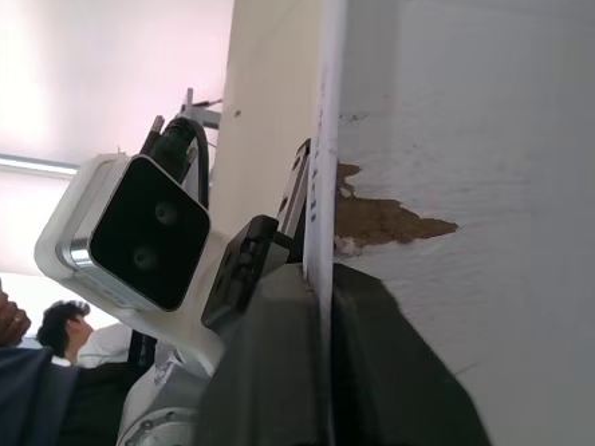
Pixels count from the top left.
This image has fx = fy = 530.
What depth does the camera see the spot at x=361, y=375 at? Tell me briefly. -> Depth: 6.5 cm.
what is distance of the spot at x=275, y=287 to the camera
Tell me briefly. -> Close to 8.1 cm.
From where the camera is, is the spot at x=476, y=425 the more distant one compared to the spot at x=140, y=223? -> Nope.
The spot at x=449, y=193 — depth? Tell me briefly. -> 12.6 cm from the camera.
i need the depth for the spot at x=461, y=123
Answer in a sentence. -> The depth is 13.1 cm.
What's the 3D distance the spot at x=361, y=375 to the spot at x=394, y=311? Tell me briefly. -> About 1.3 cm.
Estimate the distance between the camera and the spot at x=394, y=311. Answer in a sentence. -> It's about 7.5 cm away.
